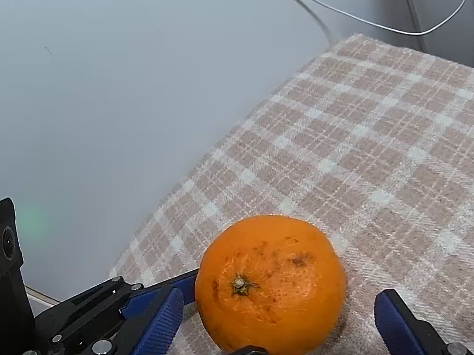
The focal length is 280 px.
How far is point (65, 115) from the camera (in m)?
0.17
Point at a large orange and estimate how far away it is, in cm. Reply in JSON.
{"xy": [268, 287], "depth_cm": 10.5}
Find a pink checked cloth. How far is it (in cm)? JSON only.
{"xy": [456, 179], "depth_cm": 14.0}
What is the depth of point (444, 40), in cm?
31.4
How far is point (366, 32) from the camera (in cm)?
29.9
